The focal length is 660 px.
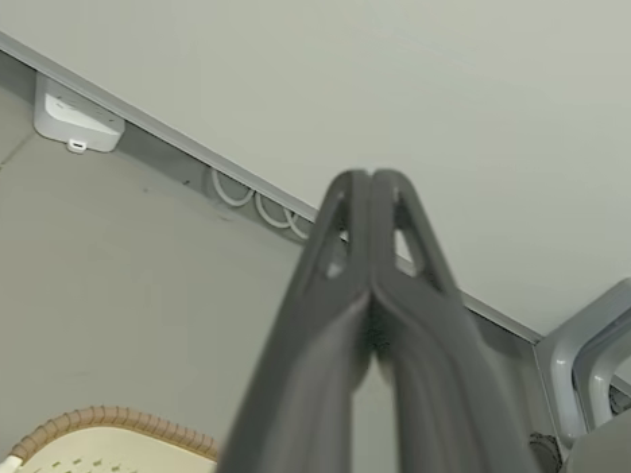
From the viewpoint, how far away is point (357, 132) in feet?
2.416

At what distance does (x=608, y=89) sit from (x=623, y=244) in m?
0.234

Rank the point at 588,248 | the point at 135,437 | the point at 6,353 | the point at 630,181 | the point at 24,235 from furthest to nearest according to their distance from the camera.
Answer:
the point at 588,248 → the point at 630,181 → the point at 24,235 → the point at 6,353 → the point at 135,437

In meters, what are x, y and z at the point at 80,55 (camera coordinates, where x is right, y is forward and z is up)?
(-0.248, 0.707, 0.192)

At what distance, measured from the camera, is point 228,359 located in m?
0.718

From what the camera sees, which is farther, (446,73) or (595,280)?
(595,280)

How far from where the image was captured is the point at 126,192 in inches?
30.64

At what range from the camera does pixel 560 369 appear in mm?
925

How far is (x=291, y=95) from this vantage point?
2.337 ft

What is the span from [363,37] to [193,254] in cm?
31.3

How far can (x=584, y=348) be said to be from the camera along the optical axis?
3.120 feet

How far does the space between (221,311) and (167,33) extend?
303mm

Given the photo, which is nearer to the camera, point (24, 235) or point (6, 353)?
point (6, 353)

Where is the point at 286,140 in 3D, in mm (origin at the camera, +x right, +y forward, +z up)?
(-33, 754, 110)

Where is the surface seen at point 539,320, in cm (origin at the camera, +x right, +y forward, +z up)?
(31.1, 92.0, -11.6)

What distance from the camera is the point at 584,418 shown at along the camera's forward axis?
0.930 m

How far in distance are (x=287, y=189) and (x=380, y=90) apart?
0.176m

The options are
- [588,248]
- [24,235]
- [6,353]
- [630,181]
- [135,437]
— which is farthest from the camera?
[588,248]

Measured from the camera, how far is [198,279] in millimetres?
762

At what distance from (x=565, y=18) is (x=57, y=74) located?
0.535 m

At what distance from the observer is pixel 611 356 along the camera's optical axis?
95.2cm

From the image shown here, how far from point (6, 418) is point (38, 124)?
333mm

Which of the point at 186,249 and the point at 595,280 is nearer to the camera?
the point at 186,249
